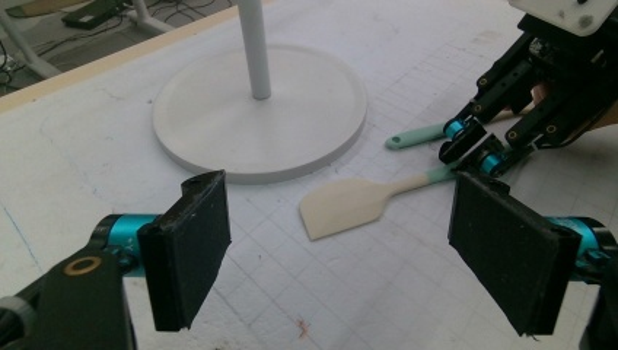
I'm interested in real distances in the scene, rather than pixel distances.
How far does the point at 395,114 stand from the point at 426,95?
4.9cm

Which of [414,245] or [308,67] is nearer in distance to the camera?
[414,245]

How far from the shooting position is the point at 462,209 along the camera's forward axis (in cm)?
9.8

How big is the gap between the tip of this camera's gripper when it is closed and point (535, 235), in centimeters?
6.1

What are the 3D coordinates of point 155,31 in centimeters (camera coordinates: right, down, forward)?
(-81.7, -76.0, 166.8)

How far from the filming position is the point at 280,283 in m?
0.201

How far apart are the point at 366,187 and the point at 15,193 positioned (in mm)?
278

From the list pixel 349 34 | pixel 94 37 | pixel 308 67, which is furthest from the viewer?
pixel 94 37

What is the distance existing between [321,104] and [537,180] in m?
0.195

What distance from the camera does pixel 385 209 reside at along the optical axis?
0.238m

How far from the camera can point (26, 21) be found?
1.806 m

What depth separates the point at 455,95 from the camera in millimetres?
332

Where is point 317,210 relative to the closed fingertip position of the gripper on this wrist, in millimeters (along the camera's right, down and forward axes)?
(-4, 20, 124)

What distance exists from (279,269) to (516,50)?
0.771 feet

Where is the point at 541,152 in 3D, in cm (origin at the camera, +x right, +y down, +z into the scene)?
(20.6, -2.0, 27.8)

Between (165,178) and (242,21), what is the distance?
14.3cm

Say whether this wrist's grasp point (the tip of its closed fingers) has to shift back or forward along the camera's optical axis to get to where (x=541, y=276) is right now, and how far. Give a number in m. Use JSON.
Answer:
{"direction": "back", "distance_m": 0.047}

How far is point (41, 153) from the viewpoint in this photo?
0.907 ft

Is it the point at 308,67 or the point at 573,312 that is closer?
the point at 573,312

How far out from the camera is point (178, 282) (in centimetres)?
7.0

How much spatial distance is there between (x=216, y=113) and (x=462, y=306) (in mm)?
251

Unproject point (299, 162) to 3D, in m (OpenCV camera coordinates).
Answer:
(-0.008, -0.010, 0.255)

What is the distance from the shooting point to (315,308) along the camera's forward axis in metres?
0.191

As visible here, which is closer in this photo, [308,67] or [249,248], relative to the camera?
[249,248]

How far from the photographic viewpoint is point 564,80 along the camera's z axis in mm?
210

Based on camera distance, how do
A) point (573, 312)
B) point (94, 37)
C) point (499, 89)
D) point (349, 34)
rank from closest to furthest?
point (573, 312), point (499, 89), point (349, 34), point (94, 37)

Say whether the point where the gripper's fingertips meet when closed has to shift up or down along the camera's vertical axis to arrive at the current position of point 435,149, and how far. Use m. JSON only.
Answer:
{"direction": "up", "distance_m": 0.030}
